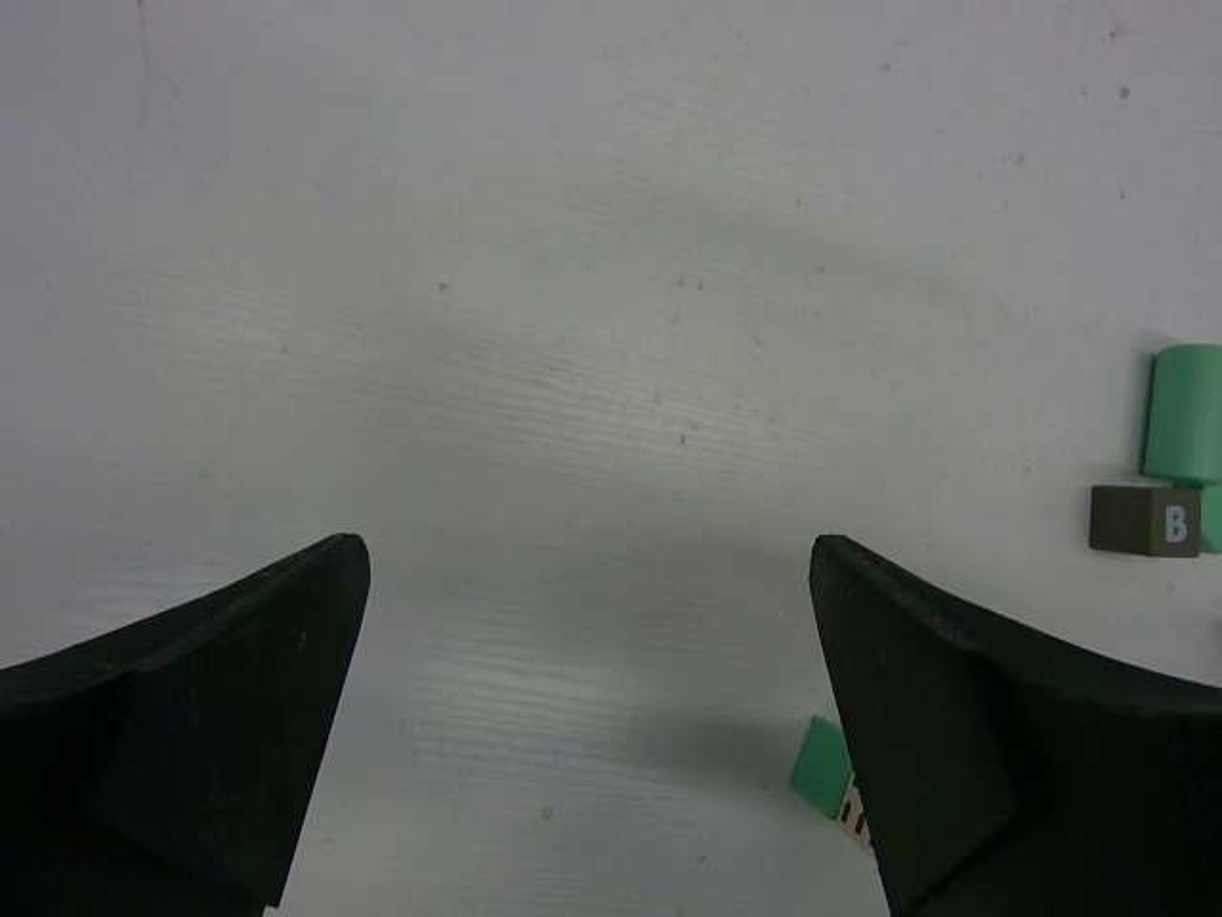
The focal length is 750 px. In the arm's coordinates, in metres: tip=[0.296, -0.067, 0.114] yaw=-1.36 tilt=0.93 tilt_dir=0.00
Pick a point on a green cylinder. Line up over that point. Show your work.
Green cylinder: at (1186, 402)
Going straight down, the gripper lands at: (507, 555)
Error right in the image ≈ 0.295 m
Error up in the image ≈ 0.064 m
Image right, in the arm's axes = (cos(yaw), sin(yaw)) = (cos(-1.36), sin(-1.36)) = (0.209, -0.978)
Image up, in the arm's axes = (-sin(yaw), cos(yaw)) = (0.978, 0.209)
Move = error right · image right + error up · image up = 0.295 · (0.209, -0.978) + 0.064 · (0.978, 0.209) = (0.124, -0.275) m
Target = tip + move = (0.296, -0.067) + (0.124, -0.275) = (0.420, -0.342) m
Length of the move = √(0.124² + (-0.275)²) = 0.302 m
Lined up before moving (within 0.02 m)? 0.302 ≥ 0.02, so no
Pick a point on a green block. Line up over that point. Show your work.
Green block: at (821, 774)
Going straight down, the gripper lands at: (507, 555)
Error right in the image ≈ 0.114 m
Error up in the image ≈ -0.082 m
Image right, in the arm's axes = (cos(yaw), sin(yaw)) = (cos(-1.36), sin(-1.36)) = (0.209, -0.978)
Image up, in the arm's axes = (-sin(yaw), cos(yaw)) = (0.978, 0.209)
Move = error right · image right + error up · image up = 0.114 · (0.209, -0.978) + (-0.082) · (0.978, 0.209) = (-0.056, -0.129) m
Target = tip + move = (0.296, -0.067) + (-0.056, -0.129) = (0.240, -0.196) m
Length of the move = √((-0.056)² + (-0.129)²) = 0.141 m
Lined up before moving (within 0.02 m)? 0.141 ≥ 0.02, so no
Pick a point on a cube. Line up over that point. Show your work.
Cube: at (1135, 520)
Going straight down, the gripper lands at: (507, 555)
Error right in the image ≈ 0.262 m
Error up in the image ≈ 0.011 m
Image right, in the arm's axes = (cos(yaw), sin(yaw)) = (cos(-1.36), sin(-1.36)) = (0.209, -0.978)
Image up, in the arm's axes = (-sin(yaw), cos(yaw)) = (0.978, 0.209)
Move = error right · image right + error up · image up = 0.262 · (0.209, -0.978) + 0.011 · (0.978, 0.209) = (0.066, -0.254) m
Target = tip + move = (0.296, -0.067) + (0.066, -0.254) = (0.362, -0.321) m
Length of the move = √(0.066² + (-0.254)²) = 0.262 m
Lined up before moving (within 0.02 m)? 0.262 ≥ 0.02, so no
